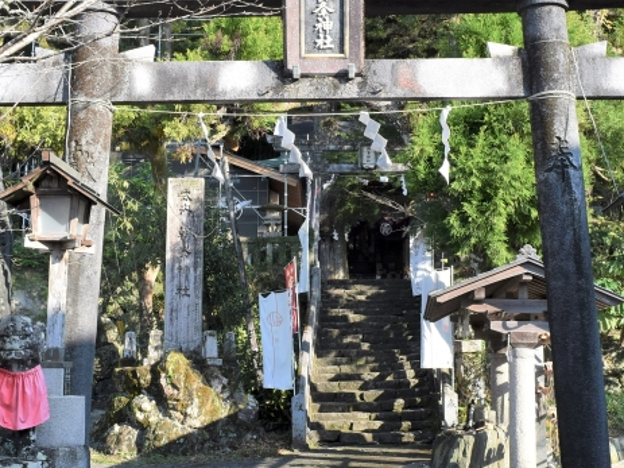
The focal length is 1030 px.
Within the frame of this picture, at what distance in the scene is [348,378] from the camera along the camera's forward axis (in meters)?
21.7

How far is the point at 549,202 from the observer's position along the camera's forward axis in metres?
8.96

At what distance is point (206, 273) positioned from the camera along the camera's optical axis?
23.7 metres

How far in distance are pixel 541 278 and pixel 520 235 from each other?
459 cm

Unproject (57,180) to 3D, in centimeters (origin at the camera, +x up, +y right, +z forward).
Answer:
(45, -213, 873)

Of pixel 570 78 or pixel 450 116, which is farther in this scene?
pixel 450 116

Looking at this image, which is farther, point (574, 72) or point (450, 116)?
point (450, 116)

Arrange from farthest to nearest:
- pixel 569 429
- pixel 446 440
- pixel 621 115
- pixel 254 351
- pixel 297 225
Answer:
1. pixel 297 225
2. pixel 254 351
3. pixel 621 115
4. pixel 446 440
5. pixel 569 429

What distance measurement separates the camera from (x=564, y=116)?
9057 mm

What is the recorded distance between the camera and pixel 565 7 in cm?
934

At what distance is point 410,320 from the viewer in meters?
24.4

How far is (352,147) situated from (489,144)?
7.87 meters

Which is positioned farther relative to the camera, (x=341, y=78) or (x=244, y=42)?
(x=244, y=42)

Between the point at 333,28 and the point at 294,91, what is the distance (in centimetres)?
65

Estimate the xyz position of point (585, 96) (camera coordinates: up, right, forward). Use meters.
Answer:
(1.25, 2.48, 9.29)

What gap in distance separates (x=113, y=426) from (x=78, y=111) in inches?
443

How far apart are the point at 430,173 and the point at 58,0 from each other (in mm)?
10509

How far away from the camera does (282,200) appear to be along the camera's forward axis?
97.0ft

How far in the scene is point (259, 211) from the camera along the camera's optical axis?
28.6 metres

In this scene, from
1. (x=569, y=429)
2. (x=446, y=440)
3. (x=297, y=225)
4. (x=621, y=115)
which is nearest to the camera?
(x=569, y=429)

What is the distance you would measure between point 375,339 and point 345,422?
12.1ft

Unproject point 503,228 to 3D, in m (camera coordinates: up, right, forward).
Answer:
(0.09, 3.34, 17.93)

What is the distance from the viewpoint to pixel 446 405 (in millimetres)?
17836
